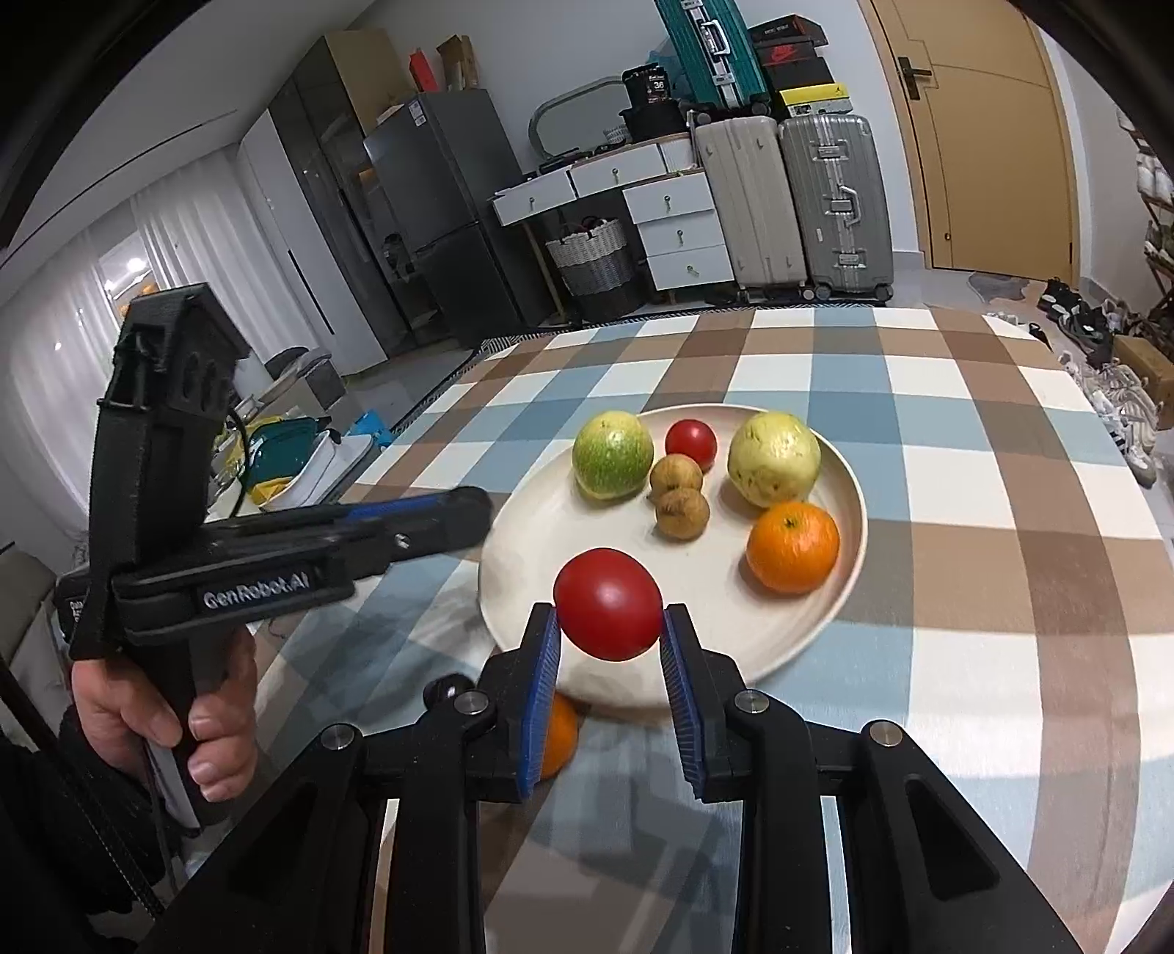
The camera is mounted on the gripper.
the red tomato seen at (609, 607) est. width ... 0.029 meters
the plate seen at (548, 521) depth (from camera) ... 0.274 meters
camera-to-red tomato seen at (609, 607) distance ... 0.112 meters
